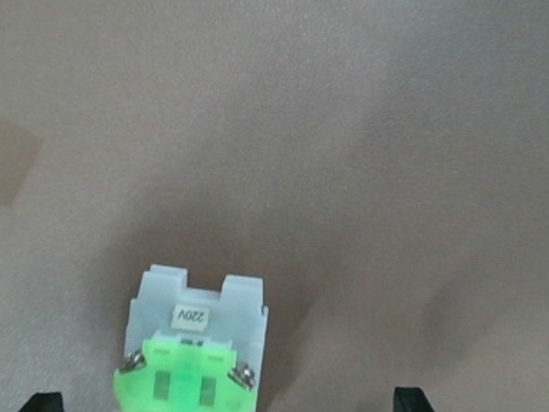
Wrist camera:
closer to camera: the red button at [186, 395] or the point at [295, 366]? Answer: The red button at [186, 395]
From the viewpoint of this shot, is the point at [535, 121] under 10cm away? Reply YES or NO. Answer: NO
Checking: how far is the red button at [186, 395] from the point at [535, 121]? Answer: 12.4cm
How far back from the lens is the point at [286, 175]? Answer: 16.3cm
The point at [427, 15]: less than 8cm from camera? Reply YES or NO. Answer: NO
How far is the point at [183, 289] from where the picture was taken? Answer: 15.4cm
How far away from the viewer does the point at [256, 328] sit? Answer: 15.0cm
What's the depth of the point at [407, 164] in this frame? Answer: 16.3cm
